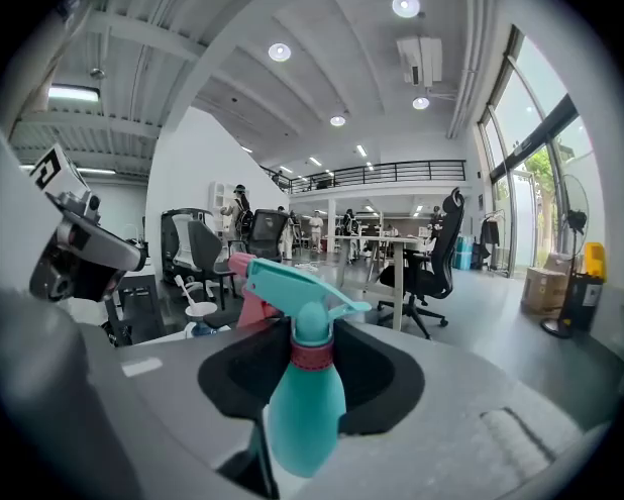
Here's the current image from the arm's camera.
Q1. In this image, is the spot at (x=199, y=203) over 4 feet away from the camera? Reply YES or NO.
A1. YES

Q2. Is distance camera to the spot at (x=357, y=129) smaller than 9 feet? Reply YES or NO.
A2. NO

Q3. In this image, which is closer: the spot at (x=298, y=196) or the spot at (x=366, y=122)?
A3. the spot at (x=366, y=122)

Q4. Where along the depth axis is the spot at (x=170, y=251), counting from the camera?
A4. 5.5 feet

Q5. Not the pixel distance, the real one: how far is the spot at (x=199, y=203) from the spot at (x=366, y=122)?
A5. 21.1 feet

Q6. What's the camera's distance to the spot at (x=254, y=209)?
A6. 12.9 feet

